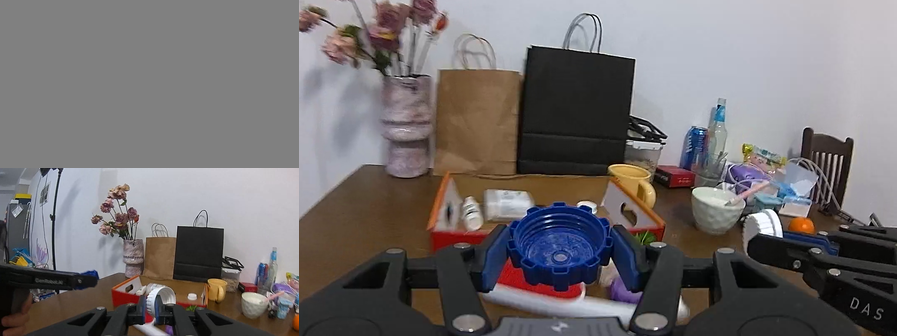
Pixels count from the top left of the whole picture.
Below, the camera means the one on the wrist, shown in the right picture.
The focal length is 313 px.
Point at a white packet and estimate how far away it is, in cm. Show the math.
Location: (507, 202)
Endpoints: (483, 205), (534, 205)
Apparent span = 534 − 483 = 51 px
Physical span ≈ 8.8 cm
Distance from the camera = focal length × physical span / apparent span = 313 × 8.8 / 51 = 54.0 cm
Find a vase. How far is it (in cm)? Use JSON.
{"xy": [406, 127], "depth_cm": 64.4}
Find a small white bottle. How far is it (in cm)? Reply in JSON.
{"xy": [472, 211], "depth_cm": 50.8}
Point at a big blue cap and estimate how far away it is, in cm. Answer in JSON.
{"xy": [560, 249], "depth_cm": 14.6}
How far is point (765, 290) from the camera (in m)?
0.063
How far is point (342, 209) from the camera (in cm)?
48.6
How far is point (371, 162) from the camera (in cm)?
76.3
